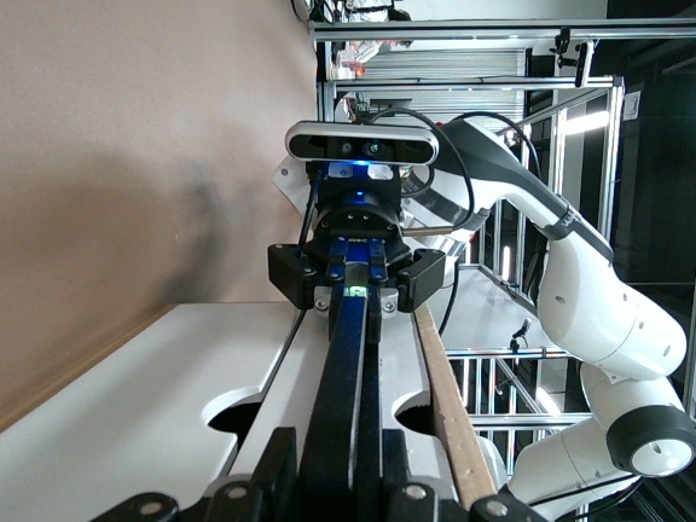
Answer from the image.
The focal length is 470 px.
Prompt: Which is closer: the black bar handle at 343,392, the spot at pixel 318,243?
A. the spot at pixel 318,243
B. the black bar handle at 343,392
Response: B

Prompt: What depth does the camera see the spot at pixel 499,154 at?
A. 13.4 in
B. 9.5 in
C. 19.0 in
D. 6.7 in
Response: C

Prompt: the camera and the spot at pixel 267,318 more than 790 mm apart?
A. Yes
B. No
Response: B

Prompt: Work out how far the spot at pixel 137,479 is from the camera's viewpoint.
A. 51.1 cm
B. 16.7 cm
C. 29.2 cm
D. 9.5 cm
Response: B

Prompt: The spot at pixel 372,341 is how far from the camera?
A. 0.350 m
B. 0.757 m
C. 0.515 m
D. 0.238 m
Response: D

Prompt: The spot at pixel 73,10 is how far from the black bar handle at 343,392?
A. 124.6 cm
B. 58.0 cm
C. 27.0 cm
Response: C

